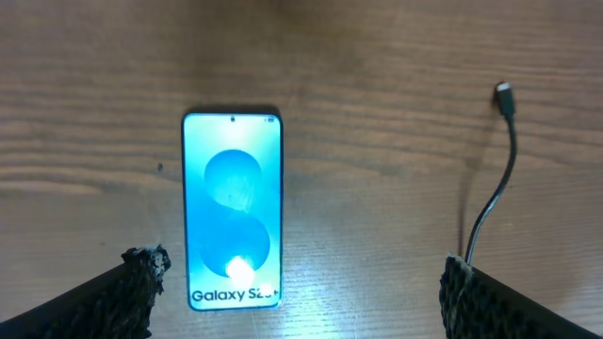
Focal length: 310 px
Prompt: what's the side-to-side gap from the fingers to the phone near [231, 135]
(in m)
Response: 0.05 meters left, more or less.

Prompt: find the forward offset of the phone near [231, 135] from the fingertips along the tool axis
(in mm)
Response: Close to 149 millimeters.

